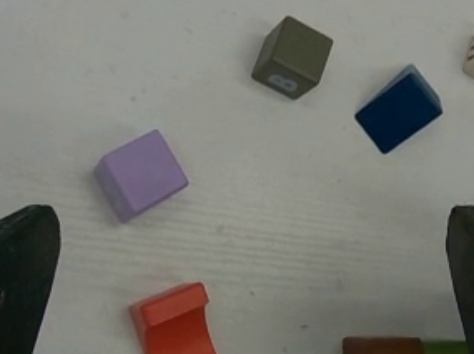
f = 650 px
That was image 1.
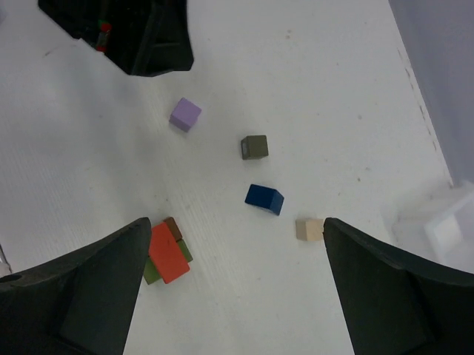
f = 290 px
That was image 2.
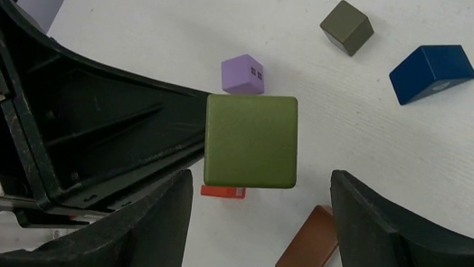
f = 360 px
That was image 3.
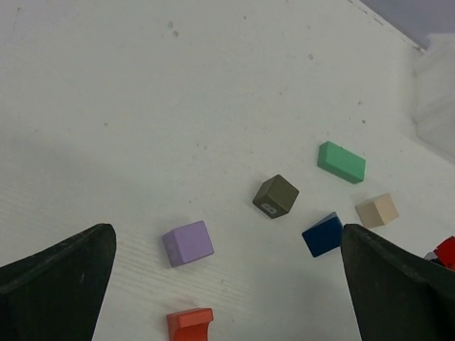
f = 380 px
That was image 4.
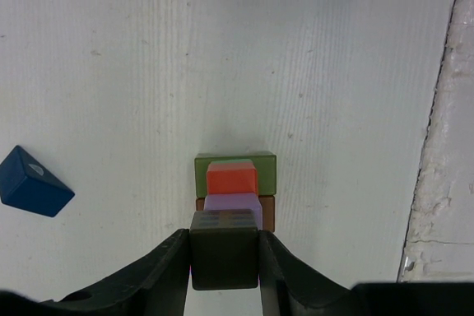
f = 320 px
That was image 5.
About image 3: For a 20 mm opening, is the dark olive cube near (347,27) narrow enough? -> No
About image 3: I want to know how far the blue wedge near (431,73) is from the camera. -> The blue wedge near (431,73) sits about 250 mm away.
